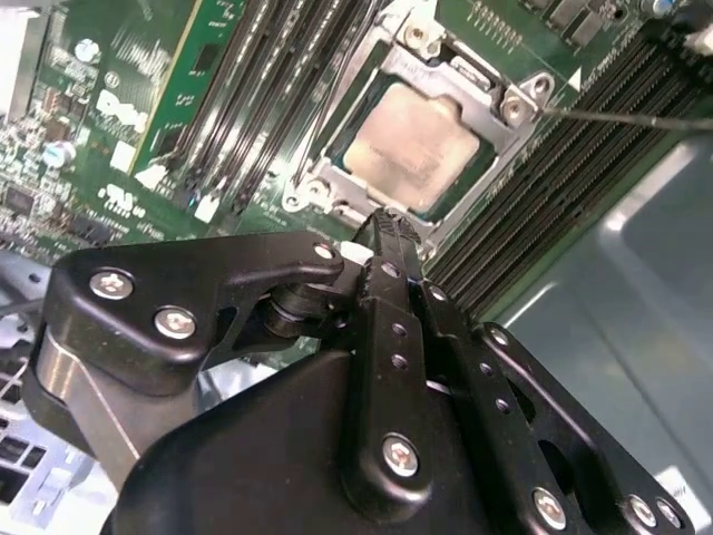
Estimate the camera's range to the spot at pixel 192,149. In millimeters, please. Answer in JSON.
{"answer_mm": 176}

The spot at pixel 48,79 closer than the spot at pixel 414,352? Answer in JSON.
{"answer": false}

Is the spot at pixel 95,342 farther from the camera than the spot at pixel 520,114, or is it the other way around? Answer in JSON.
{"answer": "spot at pixel 520,114"}

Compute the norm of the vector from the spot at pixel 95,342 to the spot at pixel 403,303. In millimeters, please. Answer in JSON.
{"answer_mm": 68}

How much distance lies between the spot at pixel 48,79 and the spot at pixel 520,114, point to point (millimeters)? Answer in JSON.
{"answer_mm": 181}

